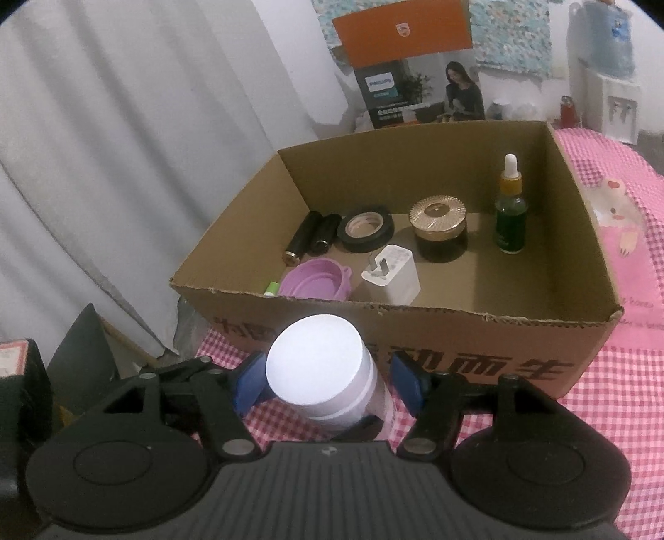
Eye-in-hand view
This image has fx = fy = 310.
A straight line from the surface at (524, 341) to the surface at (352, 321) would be 88 mm long.
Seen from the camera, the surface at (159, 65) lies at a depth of 808 mm.
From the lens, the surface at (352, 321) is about 163 mm away.
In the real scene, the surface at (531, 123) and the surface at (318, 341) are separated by 258 mm, point to point.
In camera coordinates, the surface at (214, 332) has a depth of 337 mm.
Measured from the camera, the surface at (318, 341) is 124 mm away.
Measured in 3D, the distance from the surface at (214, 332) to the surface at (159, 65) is 1106 mm.
